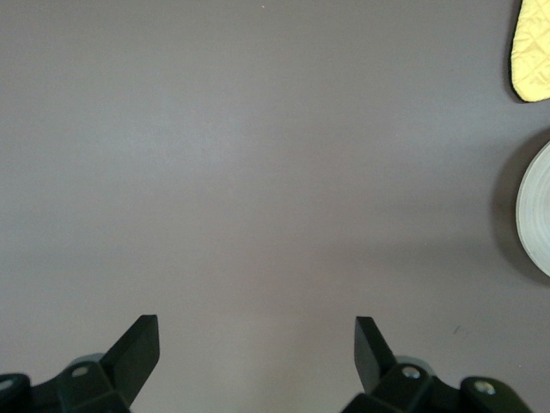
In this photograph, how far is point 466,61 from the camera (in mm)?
565

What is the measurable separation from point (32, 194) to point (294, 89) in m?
0.534

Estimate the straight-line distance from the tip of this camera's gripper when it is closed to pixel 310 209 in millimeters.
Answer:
454

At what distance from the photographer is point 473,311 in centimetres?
61.7

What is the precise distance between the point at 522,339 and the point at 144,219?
74.5 cm

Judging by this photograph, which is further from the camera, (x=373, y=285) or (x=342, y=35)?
(x=373, y=285)

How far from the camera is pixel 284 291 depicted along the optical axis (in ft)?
2.068

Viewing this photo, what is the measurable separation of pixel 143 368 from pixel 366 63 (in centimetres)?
58.1

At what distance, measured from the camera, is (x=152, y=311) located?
0.651 m

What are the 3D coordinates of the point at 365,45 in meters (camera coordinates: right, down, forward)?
(0.151, -0.284, 0.570)

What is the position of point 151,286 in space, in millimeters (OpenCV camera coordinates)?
(-245, 147, 644)

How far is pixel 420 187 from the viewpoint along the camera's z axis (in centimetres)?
59.4

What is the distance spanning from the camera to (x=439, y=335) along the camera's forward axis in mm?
626

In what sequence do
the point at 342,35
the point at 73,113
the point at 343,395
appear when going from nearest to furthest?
the point at 342,35 < the point at 73,113 < the point at 343,395

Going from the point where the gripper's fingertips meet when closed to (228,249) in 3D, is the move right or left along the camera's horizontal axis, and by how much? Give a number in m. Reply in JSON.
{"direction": "left", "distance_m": 0.083}

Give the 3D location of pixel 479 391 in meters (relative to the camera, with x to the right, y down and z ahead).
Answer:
(0.058, 0.052, 0.094)

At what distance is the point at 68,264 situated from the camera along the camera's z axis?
2.125ft

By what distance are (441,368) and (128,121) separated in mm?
750

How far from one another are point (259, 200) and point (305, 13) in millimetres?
333

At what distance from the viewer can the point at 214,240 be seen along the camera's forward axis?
626 mm

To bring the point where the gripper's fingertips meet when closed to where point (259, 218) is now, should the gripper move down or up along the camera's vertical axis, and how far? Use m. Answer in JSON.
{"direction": "up", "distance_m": 0.048}

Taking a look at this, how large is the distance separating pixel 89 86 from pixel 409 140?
1.920 feet

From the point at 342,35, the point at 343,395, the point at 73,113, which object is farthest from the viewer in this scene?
the point at 343,395

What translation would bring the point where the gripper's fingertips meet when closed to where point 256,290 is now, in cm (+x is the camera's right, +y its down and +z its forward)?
(-3.0, 9.0, 46.9)

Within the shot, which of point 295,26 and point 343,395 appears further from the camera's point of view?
point 343,395

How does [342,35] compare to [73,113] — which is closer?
[342,35]

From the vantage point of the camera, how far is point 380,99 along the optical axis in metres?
0.579
